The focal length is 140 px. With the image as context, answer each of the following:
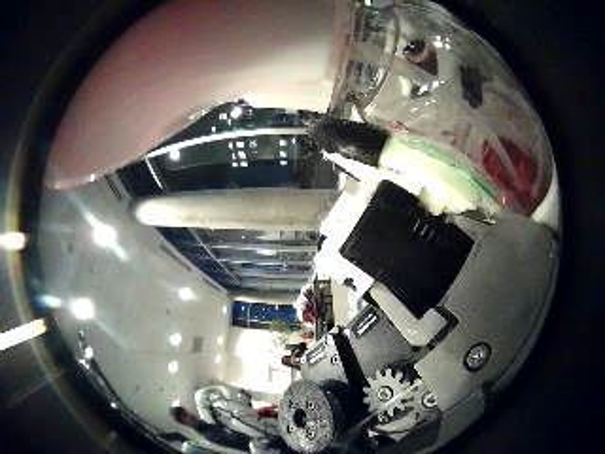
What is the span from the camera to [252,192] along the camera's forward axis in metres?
1.796

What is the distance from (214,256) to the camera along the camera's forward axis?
12.407 ft

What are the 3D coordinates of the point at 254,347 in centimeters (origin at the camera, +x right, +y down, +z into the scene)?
(-209.9, 544.0, 484.0)

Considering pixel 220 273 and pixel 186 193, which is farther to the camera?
pixel 220 273

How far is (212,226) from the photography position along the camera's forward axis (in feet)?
6.054

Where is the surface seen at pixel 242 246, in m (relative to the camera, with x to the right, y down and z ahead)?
(-1.508, 0.596, 3.479)

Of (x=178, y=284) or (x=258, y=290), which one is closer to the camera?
(x=178, y=284)

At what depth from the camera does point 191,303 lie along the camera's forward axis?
3527 mm

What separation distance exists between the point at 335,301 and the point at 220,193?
1.841 metres

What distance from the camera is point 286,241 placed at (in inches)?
150.70

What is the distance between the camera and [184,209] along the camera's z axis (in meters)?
1.671

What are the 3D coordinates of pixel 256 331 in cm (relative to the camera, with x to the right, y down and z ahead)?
(-212.0, 502.0, 544.5)

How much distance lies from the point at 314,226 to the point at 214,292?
5.627 m

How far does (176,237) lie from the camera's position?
340.4 centimetres

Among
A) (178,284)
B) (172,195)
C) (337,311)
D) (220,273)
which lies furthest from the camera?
(220,273)

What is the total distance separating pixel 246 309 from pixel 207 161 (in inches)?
266.43

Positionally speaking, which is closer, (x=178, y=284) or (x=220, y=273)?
(x=178, y=284)

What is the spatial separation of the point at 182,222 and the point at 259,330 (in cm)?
623.2

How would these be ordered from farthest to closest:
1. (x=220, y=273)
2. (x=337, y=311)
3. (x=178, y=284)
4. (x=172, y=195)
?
(x=220, y=273) → (x=178, y=284) → (x=172, y=195) → (x=337, y=311)

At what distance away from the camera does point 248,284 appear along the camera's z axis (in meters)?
5.539

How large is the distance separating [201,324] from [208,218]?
185.38 inches

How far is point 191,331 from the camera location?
309.7cm

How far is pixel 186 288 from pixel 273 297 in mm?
3573
